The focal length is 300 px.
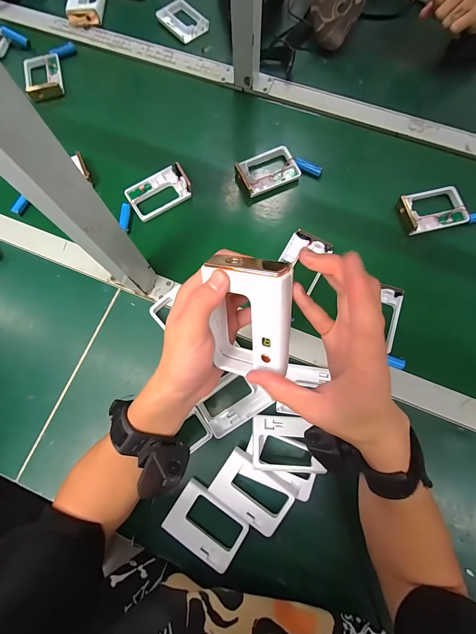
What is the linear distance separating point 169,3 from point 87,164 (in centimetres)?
41.5

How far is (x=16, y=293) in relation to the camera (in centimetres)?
47.0

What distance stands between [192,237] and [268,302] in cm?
33.1

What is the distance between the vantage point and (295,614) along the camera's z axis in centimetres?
30.7

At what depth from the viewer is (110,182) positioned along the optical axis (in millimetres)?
525

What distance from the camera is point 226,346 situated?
269 millimetres

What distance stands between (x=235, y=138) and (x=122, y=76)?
0.275 meters

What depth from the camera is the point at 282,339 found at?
21.4 centimetres

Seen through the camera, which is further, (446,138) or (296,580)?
(446,138)

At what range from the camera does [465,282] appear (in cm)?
61.6

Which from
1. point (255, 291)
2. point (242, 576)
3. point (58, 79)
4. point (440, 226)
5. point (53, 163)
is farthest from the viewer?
point (58, 79)

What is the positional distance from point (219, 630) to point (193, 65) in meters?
0.849

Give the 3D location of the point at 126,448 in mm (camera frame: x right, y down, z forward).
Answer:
(-103, 121, 272)

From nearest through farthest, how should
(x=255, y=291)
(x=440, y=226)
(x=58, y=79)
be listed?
(x=255, y=291)
(x=440, y=226)
(x=58, y=79)

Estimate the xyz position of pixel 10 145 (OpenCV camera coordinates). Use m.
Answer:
(-0.145, -0.109, 0.188)

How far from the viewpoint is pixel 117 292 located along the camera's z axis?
46.1 centimetres

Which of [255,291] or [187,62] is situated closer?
[255,291]

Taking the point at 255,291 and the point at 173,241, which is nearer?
the point at 255,291

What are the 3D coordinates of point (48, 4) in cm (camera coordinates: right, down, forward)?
(-47.6, -78.5, 74.0)

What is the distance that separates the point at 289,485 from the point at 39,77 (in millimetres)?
886

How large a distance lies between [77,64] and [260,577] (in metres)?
0.931

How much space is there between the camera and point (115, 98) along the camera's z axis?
579 millimetres

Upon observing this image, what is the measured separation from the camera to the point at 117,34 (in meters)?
0.617
